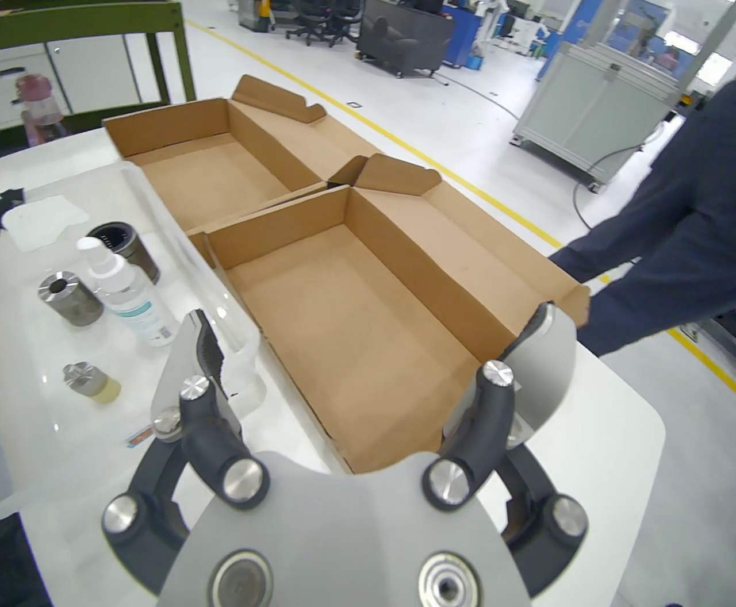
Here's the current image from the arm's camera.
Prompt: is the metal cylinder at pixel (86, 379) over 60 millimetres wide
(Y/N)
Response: N

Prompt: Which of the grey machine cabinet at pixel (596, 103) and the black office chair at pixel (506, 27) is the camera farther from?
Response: The black office chair

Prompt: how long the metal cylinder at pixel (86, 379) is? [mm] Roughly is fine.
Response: Approx. 53 millimetres

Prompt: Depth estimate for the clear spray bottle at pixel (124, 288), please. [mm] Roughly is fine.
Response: Approx. 219 millimetres

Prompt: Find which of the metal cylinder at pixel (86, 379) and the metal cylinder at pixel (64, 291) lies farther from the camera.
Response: The metal cylinder at pixel (64, 291)

